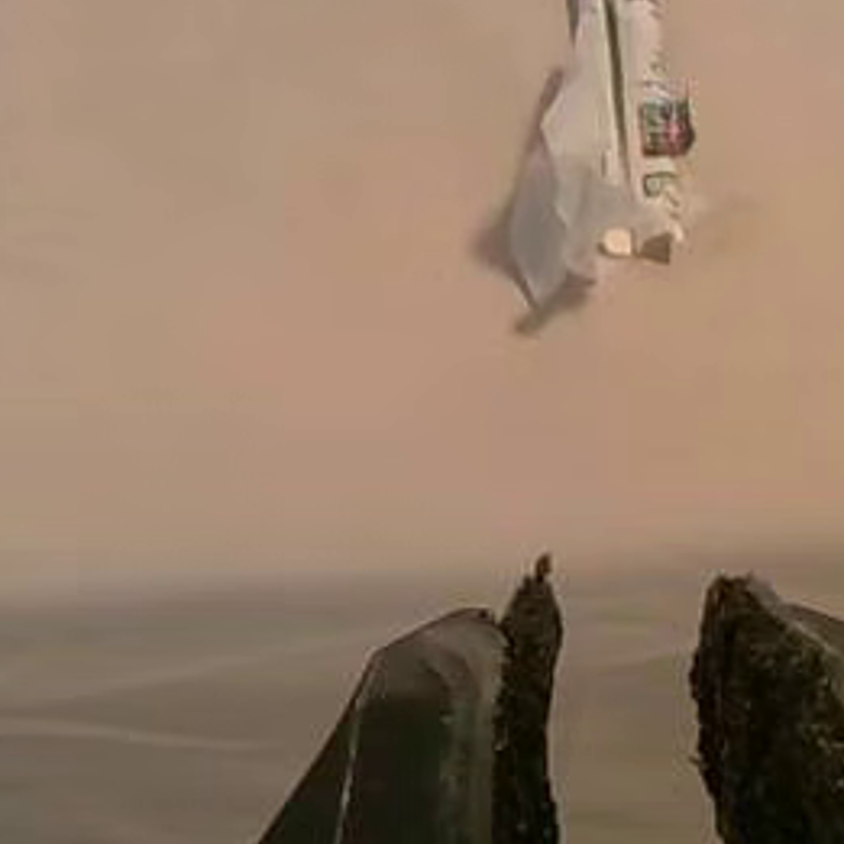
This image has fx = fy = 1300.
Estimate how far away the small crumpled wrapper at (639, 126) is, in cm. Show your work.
True span ≈ 5.0 cm
Opposite edges: (544, 105), (696, 140)
Apparent span = sqrt((696 - 544)^2 + (140 - 105)^2) = 156 px
Distance from the camera = focal length * true span / apparent span = 1300 * 5.0 / 156 = 41.7 cm
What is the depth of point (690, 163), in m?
0.425
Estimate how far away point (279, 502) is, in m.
0.366
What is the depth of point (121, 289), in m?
0.389
